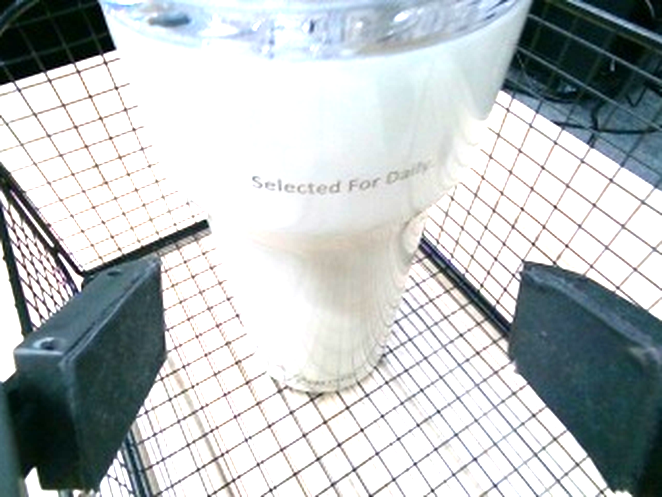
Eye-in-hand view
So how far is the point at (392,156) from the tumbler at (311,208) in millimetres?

21 millimeters.

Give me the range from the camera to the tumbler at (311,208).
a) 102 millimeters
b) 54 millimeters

a)

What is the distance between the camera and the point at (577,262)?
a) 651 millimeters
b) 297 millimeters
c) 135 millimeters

b)

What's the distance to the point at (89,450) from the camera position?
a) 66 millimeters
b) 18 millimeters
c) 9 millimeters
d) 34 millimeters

a)

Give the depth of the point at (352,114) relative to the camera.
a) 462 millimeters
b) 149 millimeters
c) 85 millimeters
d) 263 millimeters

c)

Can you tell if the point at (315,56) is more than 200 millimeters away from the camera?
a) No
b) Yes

a)

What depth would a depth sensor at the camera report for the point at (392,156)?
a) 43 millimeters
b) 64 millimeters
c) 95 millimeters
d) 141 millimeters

c)

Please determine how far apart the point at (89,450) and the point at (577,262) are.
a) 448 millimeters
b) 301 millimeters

b)

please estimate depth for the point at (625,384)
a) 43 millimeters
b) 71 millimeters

b)

